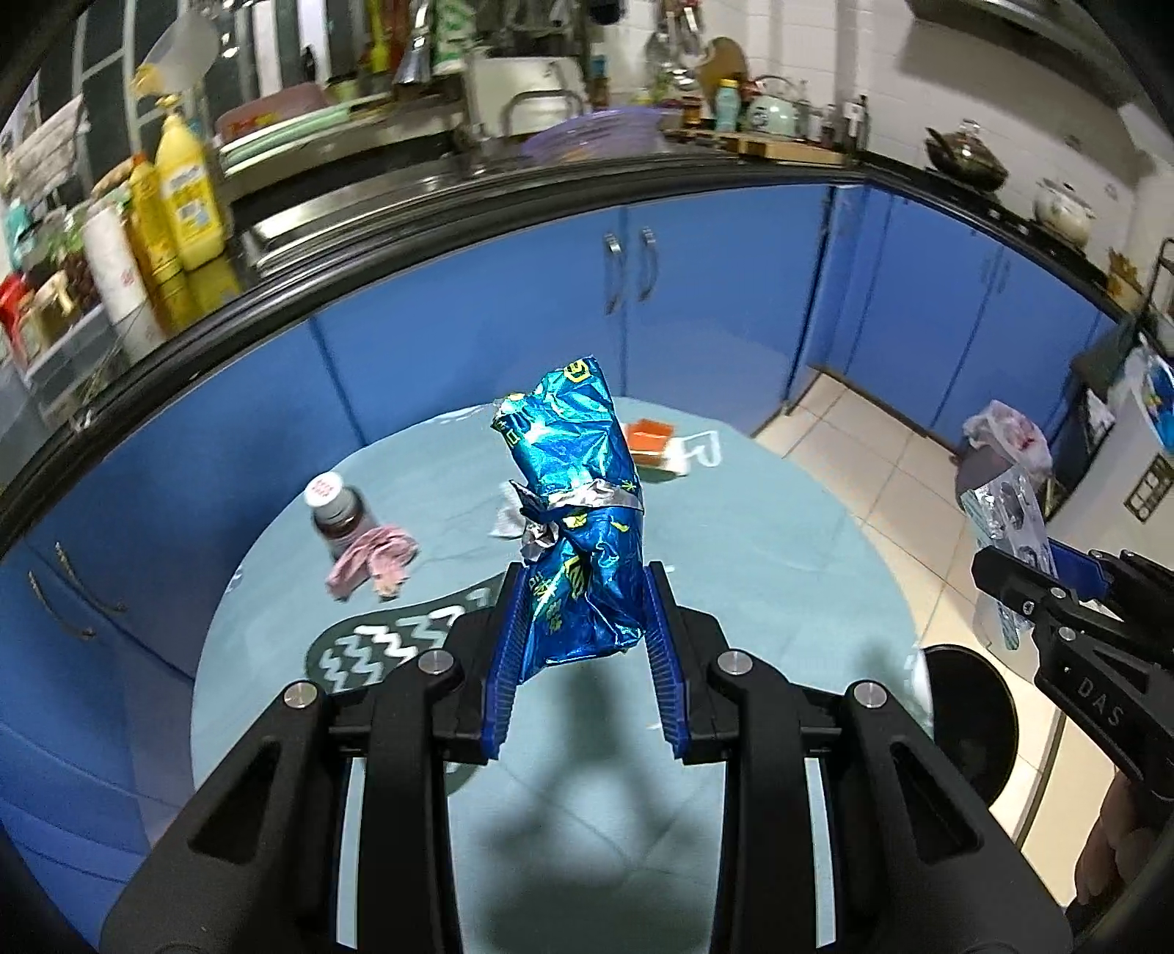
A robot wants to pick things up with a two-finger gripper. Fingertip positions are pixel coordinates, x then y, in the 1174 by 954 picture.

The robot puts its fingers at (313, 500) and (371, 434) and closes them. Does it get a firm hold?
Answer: No

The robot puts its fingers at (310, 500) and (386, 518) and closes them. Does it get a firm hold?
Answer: Yes

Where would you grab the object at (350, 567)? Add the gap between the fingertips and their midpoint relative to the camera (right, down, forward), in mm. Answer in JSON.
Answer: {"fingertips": [[311, 560], [376, 475]], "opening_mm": 85, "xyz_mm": [-175, 31, 296]}

